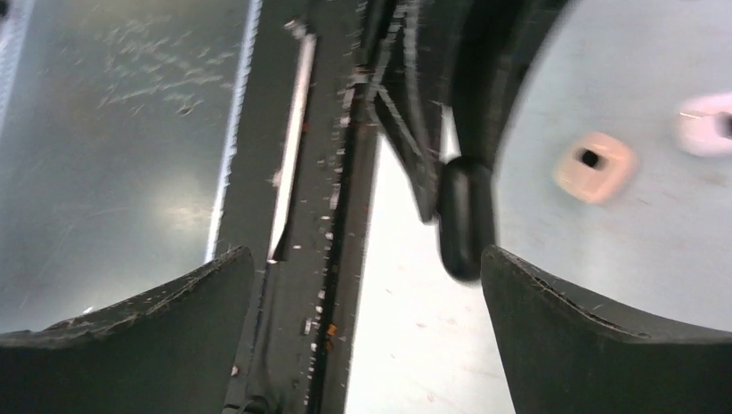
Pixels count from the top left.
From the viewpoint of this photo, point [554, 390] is 0.09 m away.
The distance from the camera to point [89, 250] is 0.42 m.
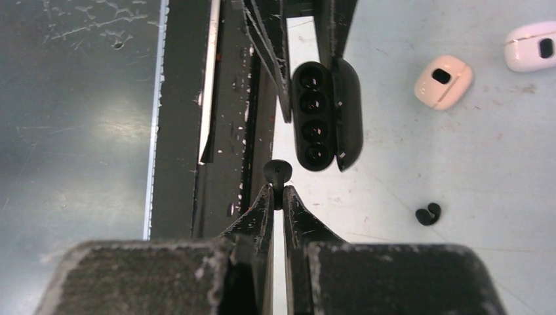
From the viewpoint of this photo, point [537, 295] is 0.29 m away.
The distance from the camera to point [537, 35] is 0.27 m.
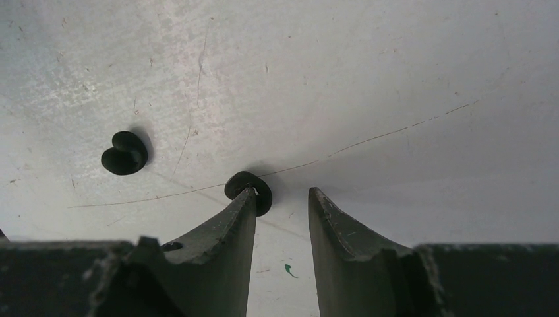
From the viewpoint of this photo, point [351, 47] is 0.12 m away.
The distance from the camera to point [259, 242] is 0.18 m.
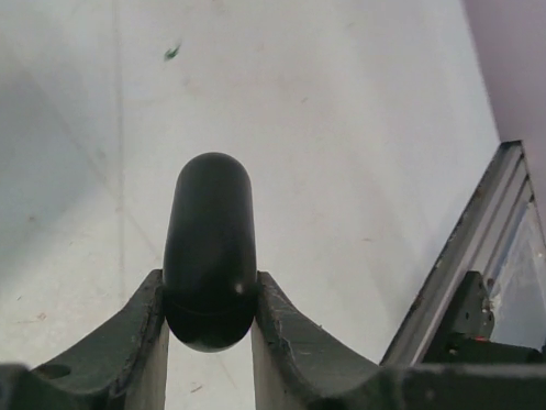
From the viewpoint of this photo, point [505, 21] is 0.53 m away.
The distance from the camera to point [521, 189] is 0.59 m.
